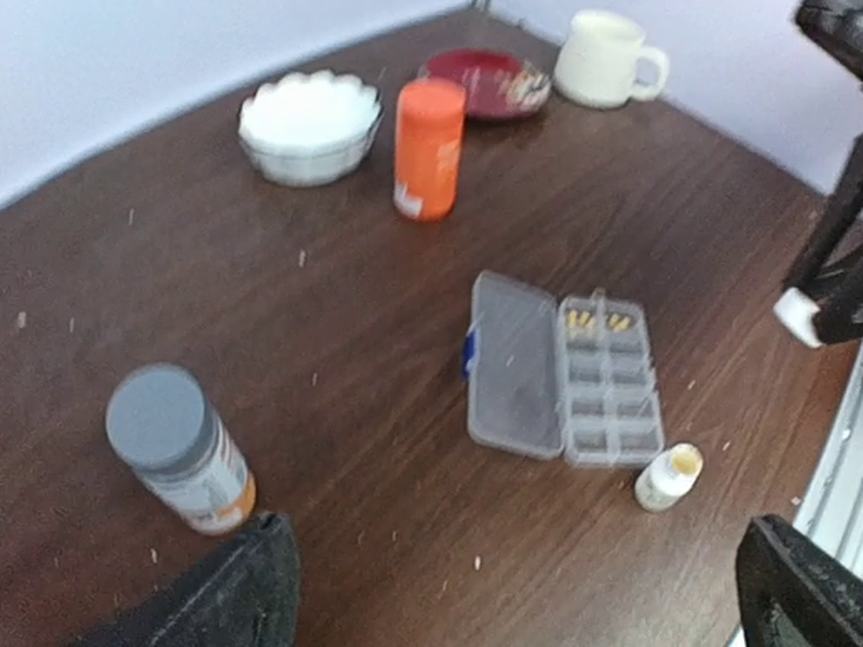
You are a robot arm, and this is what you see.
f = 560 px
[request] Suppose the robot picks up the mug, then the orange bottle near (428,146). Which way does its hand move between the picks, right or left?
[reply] left
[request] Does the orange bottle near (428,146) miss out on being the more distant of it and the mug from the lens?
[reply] yes
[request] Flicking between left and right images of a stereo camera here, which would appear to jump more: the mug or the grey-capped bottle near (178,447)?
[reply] the grey-capped bottle
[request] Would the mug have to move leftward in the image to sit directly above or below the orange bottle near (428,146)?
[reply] yes
